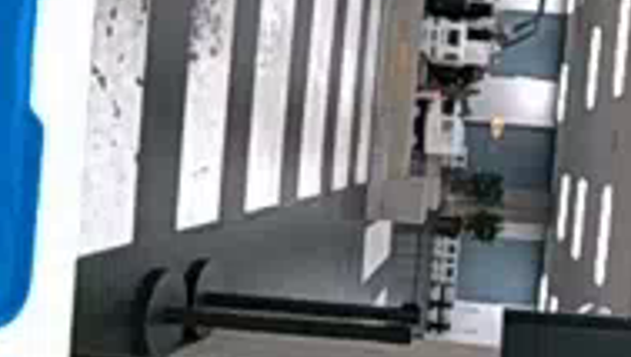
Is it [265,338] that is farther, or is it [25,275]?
[265,338]

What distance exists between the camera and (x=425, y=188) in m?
7.441

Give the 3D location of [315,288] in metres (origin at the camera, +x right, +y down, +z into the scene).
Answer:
(0.023, 0.759, 5.078)

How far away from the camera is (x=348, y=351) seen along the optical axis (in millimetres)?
2900

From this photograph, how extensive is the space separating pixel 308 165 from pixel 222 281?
55.55 inches

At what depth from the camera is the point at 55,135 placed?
23.91 inches

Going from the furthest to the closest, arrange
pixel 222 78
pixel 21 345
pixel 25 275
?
1. pixel 222 78
2. pixel 21 345
3. pixel 25 275

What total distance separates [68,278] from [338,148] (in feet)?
15.576

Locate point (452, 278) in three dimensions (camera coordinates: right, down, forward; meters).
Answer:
(2.383, 1.740, 12.336)

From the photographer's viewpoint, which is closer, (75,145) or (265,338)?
(75,145)

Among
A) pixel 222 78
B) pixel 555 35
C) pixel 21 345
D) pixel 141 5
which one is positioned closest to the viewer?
pixel 21 345

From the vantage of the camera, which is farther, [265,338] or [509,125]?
[509,125]

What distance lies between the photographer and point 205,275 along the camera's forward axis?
302.1cm

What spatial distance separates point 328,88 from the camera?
4857 mm

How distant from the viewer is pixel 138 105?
7.851 feet

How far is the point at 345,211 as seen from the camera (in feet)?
19.438

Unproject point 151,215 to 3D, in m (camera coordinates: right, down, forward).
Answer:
(-0.521, 0.122, 2.553)

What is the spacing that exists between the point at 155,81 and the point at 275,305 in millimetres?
896

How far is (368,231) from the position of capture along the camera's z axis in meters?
7.205

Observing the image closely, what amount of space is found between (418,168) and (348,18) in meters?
4.669

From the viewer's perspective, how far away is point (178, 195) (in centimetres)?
275.1

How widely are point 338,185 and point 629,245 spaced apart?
329.0 cm

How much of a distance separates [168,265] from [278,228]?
1346 mm
